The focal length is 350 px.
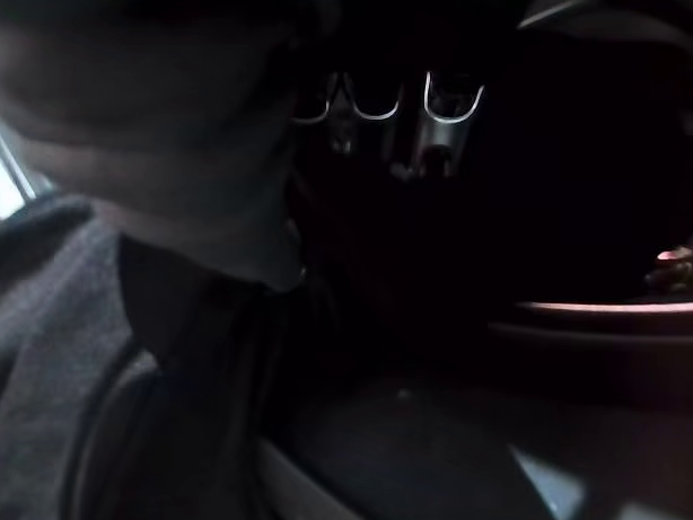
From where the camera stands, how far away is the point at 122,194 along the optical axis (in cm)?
7.3

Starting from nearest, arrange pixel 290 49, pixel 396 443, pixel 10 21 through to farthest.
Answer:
pixel 10 21 < pixel 290 49 < pixel 396 443

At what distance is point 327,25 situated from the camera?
0.071 meters

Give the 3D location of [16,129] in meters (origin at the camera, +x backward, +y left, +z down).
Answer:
(-0.062, 0.060, -0.024)

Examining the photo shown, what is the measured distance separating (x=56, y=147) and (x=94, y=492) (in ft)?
0.298

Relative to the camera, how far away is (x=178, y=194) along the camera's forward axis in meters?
0.074

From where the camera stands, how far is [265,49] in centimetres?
6.2

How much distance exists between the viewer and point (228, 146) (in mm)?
71

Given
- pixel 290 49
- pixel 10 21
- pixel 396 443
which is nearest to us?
pixel 10 21

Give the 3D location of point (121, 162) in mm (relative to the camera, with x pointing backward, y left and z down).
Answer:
(-68, 44, -19)

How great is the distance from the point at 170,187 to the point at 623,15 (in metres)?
0.151

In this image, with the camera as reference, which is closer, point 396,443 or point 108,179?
point 108,179

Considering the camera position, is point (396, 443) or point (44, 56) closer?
point (44, 56)

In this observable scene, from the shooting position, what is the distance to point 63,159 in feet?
0.219

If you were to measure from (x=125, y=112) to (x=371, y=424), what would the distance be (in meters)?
0.114

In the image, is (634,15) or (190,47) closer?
(190,47)

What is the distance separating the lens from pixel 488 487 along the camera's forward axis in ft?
0.421

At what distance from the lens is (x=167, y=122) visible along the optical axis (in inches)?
2.46

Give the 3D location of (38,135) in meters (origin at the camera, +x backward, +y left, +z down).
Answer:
(-0.063, 0.056, -0.023)

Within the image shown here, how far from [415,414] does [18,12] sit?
14.0cm

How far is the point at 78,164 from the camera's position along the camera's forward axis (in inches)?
2.67

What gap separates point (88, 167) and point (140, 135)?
0.046 feet
